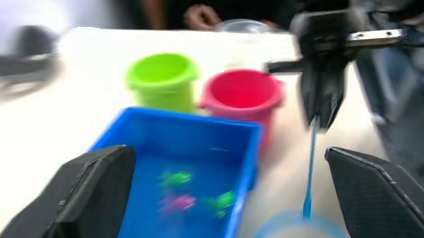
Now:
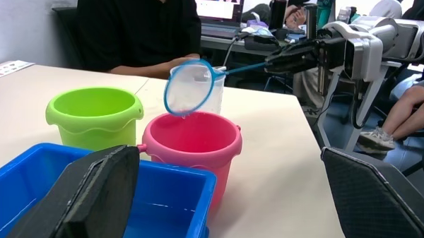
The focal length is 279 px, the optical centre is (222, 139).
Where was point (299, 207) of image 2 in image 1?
hidden
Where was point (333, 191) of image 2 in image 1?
on the gripper
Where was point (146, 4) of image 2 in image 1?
out of view
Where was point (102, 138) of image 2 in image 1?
[169, 97]
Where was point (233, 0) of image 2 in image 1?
out of view
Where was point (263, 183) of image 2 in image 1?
[306, 126]
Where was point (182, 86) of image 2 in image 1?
[230, 48]
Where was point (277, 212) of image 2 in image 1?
[317, 151]
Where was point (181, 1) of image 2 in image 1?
out of view
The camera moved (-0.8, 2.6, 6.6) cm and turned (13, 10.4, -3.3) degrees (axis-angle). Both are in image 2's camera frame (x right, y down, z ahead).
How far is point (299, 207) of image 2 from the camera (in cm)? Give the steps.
Same point in image 1: hidden, so can't triangulate
Depth by eye ≈ 37.5 cm
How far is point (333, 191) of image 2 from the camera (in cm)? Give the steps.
Same point in image 1: it moves with the camera, so can't triangulate
Depth by eye ≈ 9.4 cm
